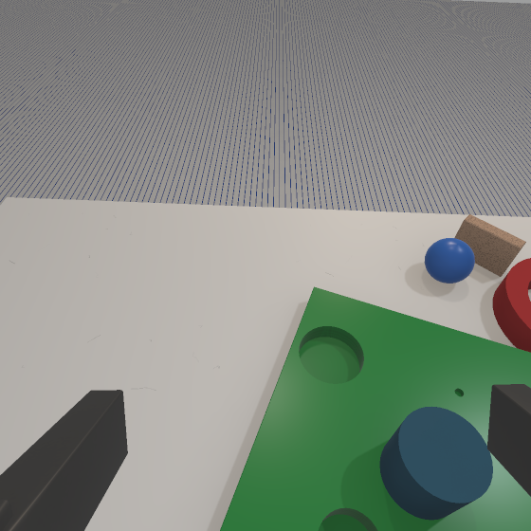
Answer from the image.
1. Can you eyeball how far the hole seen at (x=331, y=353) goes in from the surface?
1.5 centimeters
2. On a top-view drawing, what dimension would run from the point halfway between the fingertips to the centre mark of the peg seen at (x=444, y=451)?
8.5 centimeters
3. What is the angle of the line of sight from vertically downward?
43°
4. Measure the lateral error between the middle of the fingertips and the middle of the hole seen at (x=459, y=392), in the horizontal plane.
14.2 centimeters
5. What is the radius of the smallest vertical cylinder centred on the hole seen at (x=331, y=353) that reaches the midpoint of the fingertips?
10.8 centimeters
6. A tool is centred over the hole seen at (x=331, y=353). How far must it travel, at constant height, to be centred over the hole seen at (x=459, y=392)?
8.7 centimeters
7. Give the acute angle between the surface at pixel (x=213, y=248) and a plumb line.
90°
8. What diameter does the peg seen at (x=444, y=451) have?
4.6 centimeters
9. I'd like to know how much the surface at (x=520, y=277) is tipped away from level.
0°
